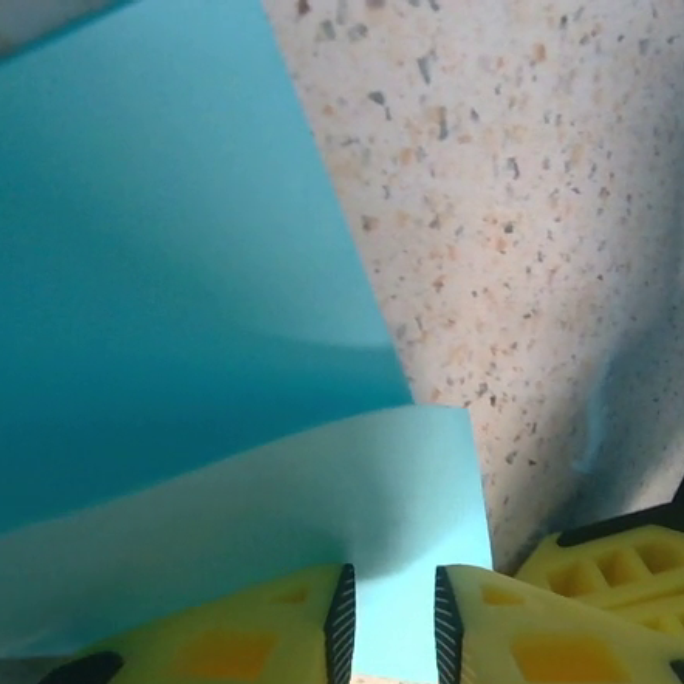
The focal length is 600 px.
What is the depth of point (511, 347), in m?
0.125
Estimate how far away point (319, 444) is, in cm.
8.5
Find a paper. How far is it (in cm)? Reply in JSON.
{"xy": [133, 302], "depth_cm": 6.2}
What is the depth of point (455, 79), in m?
0.090
